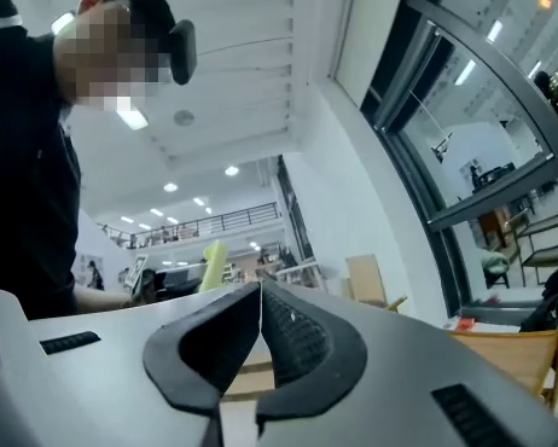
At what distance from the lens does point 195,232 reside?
4040mm

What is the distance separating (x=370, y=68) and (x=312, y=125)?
901 millimetres

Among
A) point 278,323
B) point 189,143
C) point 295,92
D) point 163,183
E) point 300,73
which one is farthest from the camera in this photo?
point 163,183

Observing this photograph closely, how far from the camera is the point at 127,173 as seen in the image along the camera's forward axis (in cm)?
219.1

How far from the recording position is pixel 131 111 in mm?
1087

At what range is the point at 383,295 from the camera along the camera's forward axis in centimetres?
133.7

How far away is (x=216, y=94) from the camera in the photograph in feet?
5.17

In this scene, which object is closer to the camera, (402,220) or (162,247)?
(402,220)

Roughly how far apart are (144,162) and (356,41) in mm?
2869

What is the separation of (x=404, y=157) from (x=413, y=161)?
80mm

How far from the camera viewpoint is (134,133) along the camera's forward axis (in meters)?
1.58

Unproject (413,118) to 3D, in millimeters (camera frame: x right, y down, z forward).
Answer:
(985, -699, 1018)

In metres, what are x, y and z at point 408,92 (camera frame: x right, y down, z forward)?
(0.827, -0.762, 0.823)

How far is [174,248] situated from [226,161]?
2.77 meters

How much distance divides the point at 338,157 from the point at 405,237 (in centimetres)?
83.8

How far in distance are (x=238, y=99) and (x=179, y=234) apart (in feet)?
11.27

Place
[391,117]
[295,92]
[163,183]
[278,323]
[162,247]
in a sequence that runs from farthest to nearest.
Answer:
1. [162,247]
2. [163,183]
3. [295,92]
4. [391,117]
5. [278,323]

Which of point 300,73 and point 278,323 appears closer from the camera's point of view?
point 278,323

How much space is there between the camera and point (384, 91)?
1.01 m

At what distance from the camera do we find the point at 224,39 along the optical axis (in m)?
1.02

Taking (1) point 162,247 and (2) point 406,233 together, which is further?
(1) point 162,247

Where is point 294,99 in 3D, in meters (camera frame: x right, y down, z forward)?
(0.207, -1.459, 1.863)

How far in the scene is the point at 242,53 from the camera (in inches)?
47.56
